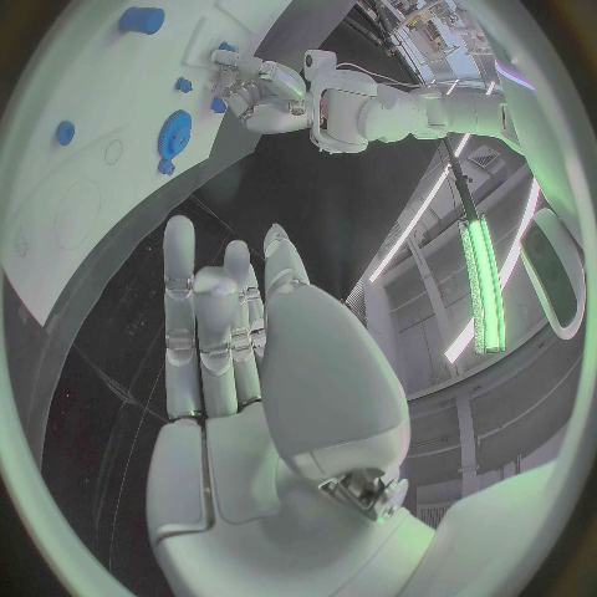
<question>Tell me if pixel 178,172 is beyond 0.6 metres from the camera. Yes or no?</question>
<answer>no</answer>
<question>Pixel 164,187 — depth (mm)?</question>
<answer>It's roughly 225 millimetres from the lens.</answer>
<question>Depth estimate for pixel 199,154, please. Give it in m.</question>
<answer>0.270 metres.</answer>
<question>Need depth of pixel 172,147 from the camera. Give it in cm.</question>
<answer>It's 15.8 centimetres away.</answer>
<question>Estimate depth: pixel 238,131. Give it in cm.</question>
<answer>It's 36.3 centimetres away.</answer>
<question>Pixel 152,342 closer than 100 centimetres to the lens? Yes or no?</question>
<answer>yes</answer>
